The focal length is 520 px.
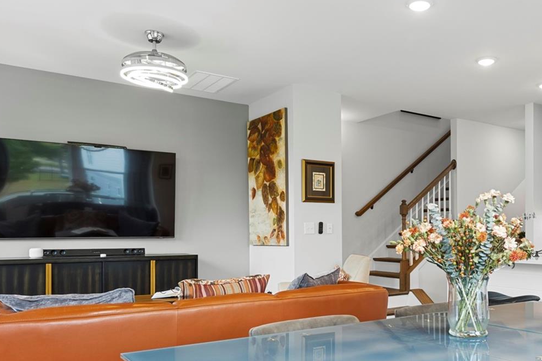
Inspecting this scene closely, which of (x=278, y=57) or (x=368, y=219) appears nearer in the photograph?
(x=278, y=57)

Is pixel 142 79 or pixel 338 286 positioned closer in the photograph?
pixel 338 286

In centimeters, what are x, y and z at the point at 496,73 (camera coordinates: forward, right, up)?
(491, 224, 107)

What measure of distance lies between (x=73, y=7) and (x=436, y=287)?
16.9 ft

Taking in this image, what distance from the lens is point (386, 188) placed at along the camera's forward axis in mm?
7647

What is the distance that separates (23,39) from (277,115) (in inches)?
91.8

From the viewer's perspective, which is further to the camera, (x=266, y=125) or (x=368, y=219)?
(x=368, y=219)

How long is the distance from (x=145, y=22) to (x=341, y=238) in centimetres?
323

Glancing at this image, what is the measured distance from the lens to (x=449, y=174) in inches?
284

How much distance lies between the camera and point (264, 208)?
19.8 feet

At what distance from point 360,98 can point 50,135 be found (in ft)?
10.7

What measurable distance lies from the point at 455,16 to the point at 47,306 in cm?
316

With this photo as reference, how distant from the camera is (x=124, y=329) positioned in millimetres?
2562

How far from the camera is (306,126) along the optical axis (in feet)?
18.3

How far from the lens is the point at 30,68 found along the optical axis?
5672mm

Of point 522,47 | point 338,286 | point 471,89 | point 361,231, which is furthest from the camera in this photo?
point 361,231

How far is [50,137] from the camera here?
227 inches

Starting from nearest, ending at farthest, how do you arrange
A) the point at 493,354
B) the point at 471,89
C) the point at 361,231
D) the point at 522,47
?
1. the point at 493,354
2. the point at 522,47
3. the point at 471,89
4. the point at 361,231

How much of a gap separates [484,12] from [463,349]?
2.87m

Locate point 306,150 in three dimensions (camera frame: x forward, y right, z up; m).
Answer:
(5.54, 0.41, 0.31)

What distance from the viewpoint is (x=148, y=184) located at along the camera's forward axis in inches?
236

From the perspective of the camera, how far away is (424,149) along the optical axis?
8155mm

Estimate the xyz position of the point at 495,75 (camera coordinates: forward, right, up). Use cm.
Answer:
(498, 227, 106)
